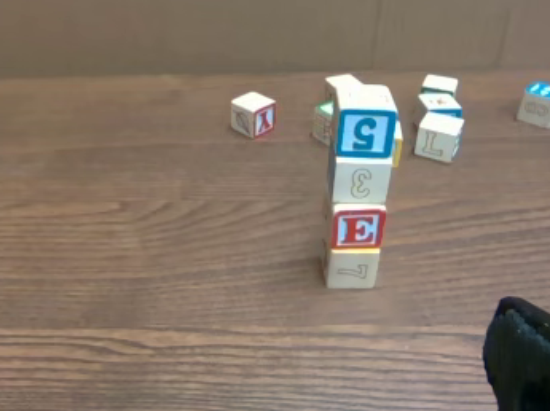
To list the stray cube at pixel [546, 99] ahead of the J-marked cube at pixel [255, 115] when naming things across the image from one edge to the other, which edge, left or right, do you begin at? Right.
If this photo were mirrored horizontally, which would appear on the left, the J-marked cube at pixel [255, 115] or the stray cube at pixel [546, 99]? The stray cube.
Moving the white cube at pixel [439, 85] which way, right or left, would make it more off-centre in the picture? Right.
